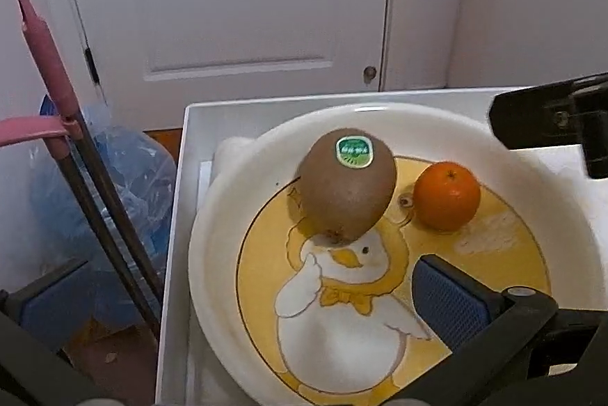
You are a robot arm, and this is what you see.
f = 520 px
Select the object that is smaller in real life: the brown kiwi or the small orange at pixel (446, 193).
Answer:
small orange
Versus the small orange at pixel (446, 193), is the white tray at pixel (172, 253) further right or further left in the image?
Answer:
left
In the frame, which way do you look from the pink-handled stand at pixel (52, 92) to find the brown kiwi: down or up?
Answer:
down
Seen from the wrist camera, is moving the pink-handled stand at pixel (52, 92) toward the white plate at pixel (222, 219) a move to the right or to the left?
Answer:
right
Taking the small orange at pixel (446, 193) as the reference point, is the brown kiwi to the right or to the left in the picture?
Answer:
left
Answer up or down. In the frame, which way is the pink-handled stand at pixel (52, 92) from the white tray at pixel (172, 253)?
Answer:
up
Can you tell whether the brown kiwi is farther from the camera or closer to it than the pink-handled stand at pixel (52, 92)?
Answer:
closer
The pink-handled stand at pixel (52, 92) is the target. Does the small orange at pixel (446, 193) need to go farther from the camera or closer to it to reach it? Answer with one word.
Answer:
farther
